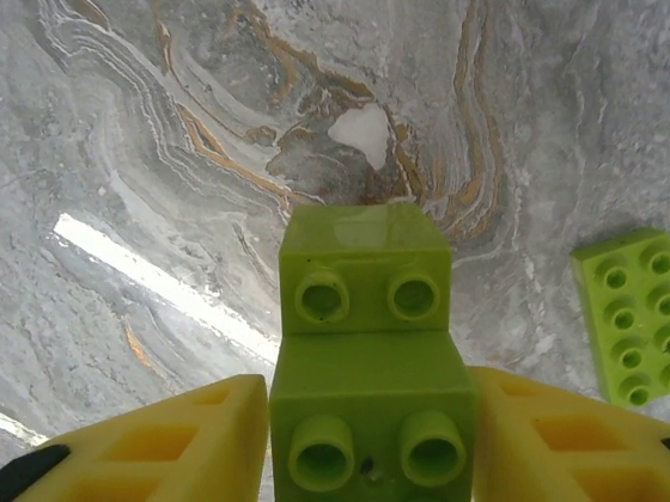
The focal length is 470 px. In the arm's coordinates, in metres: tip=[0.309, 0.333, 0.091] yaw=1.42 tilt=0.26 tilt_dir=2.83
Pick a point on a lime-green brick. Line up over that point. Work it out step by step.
Lime-green brick: pixel (626, 277)
Spot straight below the gripper: (363, 392)
Gap right in the picture ≈ 0.093 m
Gap up in the picture ≈ 0.001 m
Picture right, in the arm's axes = (cos(yaw), sin(yaw)) = (cos(1.42), sin(1.42)) = (0.150, 0.989)
Picture up, in the arm's axes = (-sin(yaw), cos(yaw)) = (-0.989, 0.150)
Move = gap right * picture right + gap up * picture up = 0.093 * (0.150, 0.989) + 0.001 * (-0.989, 0.150) = (0.013, 0.092) m
Goal = tip + move = (0.309, 0.333) + (0.013, 0.092) = (0.322, 0.425) m
Length of the move = sqrt(0.013^2 + 0.092^2) = 0.093 m
Already lined up (within 0.02 m)? 0.093 >= 0.02, so no
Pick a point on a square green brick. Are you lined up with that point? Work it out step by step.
Square green brick: pixel (373, 409)
Spot straight below the gripper: (363, 392)
Gap right in the picture ≈ 0.001 m
Gap up in the picture ≈ 0.008 m, after correcting for the viewing angle (in raw pixels, the point is below the landing spot)
Picture right, in the arm's axes = (cos(yaw), sin(yaw)) = (cos(1.42), sin(1.42)) = (0.150, 0.989)
Picture up, in the arm's axes = (-sin(yaw), cos(yaw)) = (-0.989, 0.150)
Move = gap right * picture right + gap up * picture up = 0.001 * (0.150, 0.989) + 0.008 * (-0.989, 0.150) = (-0.008, 0.002) m
Goal = tip + move = (0.309, 0.333) + (-0.008, 0.002) = (0.301, 0.335) m
Length of the move = sqrt((-0.008)^2 + 0.002^2) = 0.008 m
Lined up (within 0.02 m)? 0.008 < 0.02, so yes
